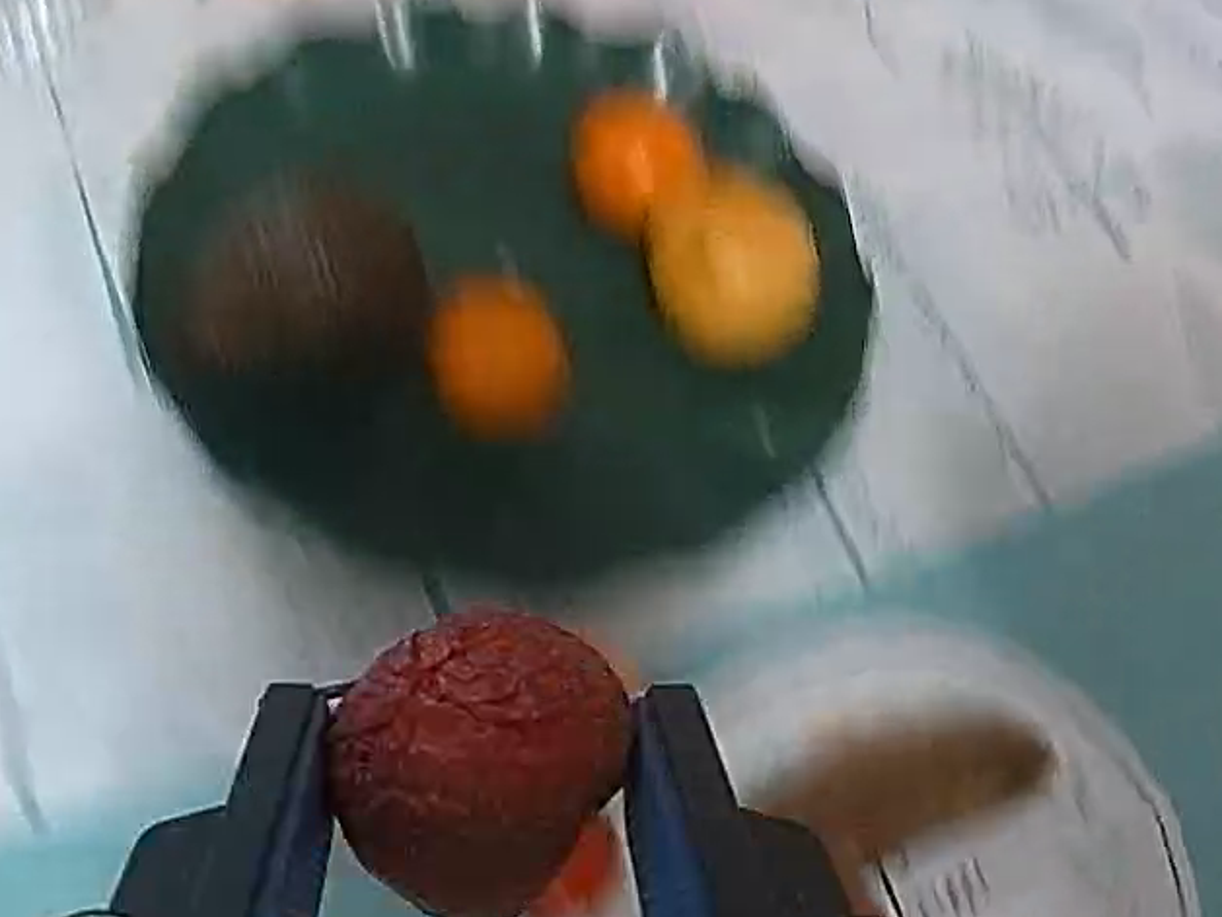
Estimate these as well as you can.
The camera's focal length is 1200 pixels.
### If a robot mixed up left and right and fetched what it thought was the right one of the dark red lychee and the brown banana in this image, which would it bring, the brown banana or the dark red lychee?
the dark red lychee

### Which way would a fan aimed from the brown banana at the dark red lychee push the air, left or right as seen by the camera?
left

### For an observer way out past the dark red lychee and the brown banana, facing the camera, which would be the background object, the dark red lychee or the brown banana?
the dark red lychee

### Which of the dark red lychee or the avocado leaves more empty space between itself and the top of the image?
the dark red lychee

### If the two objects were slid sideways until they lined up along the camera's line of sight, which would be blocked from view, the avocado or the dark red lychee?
the avocado

